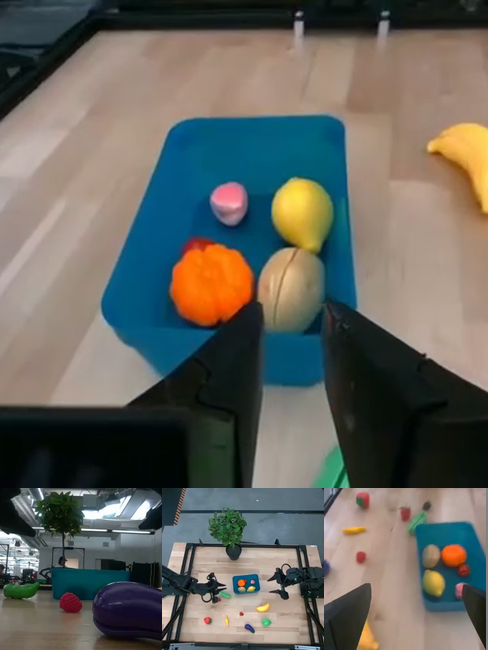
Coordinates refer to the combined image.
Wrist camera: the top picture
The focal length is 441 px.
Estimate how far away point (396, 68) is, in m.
0.493
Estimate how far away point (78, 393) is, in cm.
25.9
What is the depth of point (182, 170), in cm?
33.6
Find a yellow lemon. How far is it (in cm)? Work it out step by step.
Position in the image: (302, 214)
Edges: (273, 201), (332, 224)
Size in the image = sqrt((332 - 273)^2 + (224 - 201)^2) = 63 px
True size ≈ 4.3 cm
Distance from the camera = focal length * true size / size in the image = 441 * 4.3 / 63 = 30.1 cm
